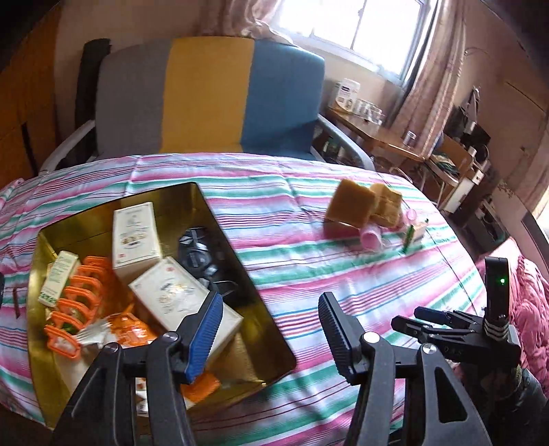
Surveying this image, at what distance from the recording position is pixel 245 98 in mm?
774

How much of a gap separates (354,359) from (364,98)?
1.606m

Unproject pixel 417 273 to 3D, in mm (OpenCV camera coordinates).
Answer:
(285, 65, 330)

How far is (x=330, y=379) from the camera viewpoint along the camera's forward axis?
0.188 m

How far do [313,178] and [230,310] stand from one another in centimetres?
37.4

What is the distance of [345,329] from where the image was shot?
83 millimetres

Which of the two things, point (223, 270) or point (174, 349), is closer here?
point (174, 349)

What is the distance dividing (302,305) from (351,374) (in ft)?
0.621

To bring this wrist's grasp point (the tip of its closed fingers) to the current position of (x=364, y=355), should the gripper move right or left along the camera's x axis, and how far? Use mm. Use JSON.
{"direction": "right", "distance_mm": 38}

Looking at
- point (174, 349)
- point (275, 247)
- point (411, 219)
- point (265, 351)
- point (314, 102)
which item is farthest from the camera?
point (314, 102)

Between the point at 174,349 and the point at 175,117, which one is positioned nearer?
the point at 174,349

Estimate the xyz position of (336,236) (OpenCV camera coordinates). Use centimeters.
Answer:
(11.3, -0.5, 34.9)

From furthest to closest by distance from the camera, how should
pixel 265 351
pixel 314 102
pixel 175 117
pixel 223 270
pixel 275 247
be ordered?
pixel 314 102
pixel 175 117
pixel 275 247
pixel 223 270
pixel 265 351

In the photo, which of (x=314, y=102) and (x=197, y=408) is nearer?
(x=197, y=408)

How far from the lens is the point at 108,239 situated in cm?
24.0

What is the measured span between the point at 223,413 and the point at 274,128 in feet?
3.355

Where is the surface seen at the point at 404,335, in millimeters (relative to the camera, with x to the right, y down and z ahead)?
(195, 139, 236)

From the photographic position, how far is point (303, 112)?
875 mm

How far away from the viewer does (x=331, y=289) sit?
274mm

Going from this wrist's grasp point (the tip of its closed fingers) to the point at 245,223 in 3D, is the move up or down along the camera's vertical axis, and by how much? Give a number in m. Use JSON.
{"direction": "up", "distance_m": 0.060}

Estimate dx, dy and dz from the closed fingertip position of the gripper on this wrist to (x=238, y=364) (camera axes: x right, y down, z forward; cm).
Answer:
(-3.1, 9.3, 5.6)

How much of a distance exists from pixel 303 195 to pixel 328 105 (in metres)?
1.088

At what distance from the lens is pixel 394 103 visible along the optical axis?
1.163m

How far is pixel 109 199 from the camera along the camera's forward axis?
0.947ft

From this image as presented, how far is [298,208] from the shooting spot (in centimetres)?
37.9

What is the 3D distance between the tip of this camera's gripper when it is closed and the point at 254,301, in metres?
0.073

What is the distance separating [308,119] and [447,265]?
87.6 cm
